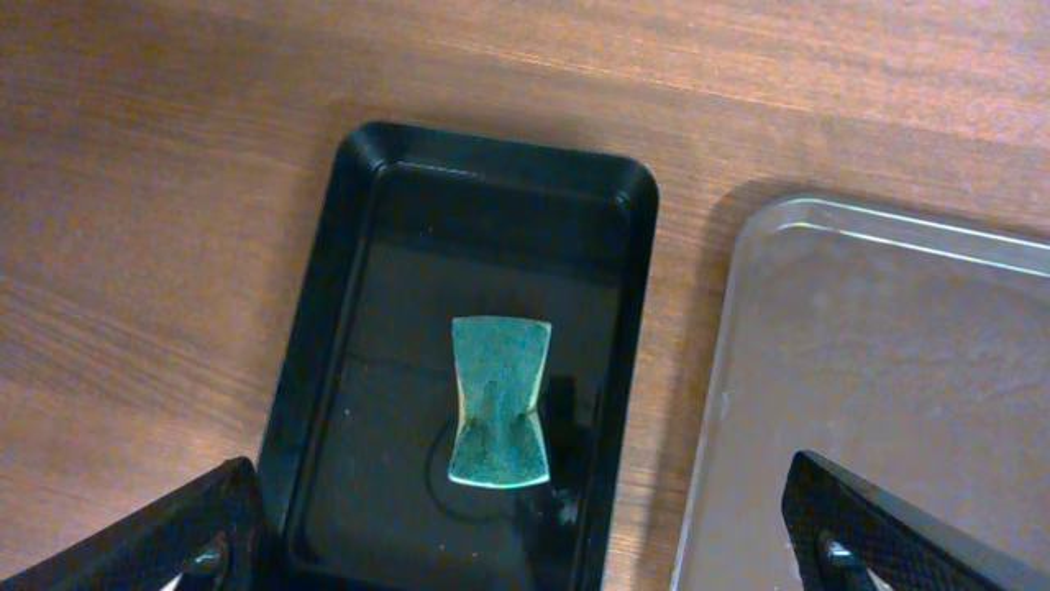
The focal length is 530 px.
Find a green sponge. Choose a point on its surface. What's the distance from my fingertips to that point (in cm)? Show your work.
Where the fingertips would meet: pixel (520, 485), depth ≈ 9.5 cm
Green sponge: pixel (501, 343), depth ≈ 29.5 cm
Forward = object depth − fingertip depth = 29.5 − 9.5 = 20.0 cm
Right of the fingertips ≈ -1.3 cm
Down from the fingertips ≈ -0.8 cm
Straight-line distance = √(forward² + right² + down²) = √(20.0² + (-1.3)² + (-0.8)²) = 20.1 cm
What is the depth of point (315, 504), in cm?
31.3
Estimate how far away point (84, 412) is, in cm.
33.1
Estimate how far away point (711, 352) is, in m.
0.32
